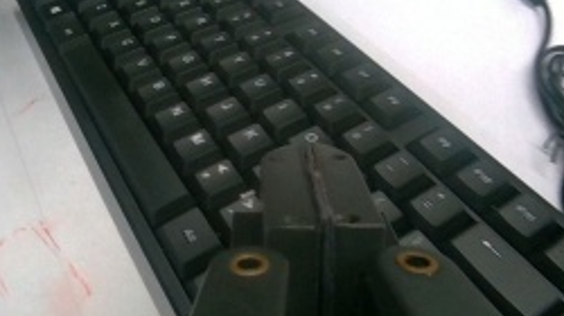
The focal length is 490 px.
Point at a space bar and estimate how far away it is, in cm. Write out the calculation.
Location: (159, 188)
Edge pixels: (104, 139), (141, 117)
Size in the image = √((141 - 104)² + (139 - 117)²) = 43 px
Actual size ≈ 1.7 cm
Distance = focal length × actual size / size in the image = 490 × 1.7 / 43 = 19.4 cm
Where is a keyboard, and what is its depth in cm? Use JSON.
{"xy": [208, 73], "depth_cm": 21.7}
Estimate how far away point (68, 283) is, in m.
0.175
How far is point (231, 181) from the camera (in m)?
0.177
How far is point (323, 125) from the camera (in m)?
0.197
